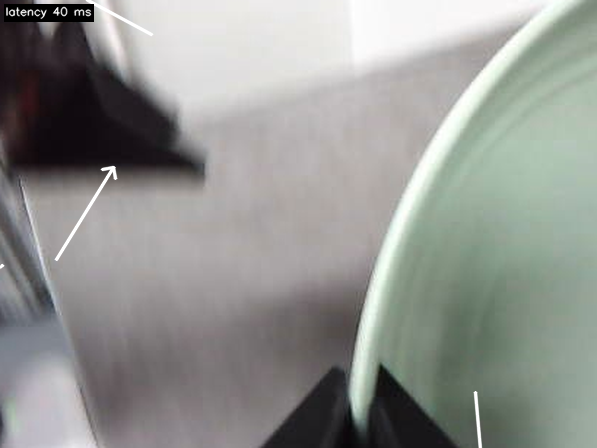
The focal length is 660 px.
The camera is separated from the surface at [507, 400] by 14.8 centimetres.
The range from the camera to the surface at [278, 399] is 48.7 centimetres.
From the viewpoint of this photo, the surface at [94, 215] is 73.0 centimetres away.
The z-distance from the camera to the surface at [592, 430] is 15.9 centimetres.
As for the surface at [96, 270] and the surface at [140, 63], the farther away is the surface at [140, 63].
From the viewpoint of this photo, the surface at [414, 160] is 73.2 centimetres away.
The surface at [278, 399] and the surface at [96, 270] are 25.4 centimetres apart.
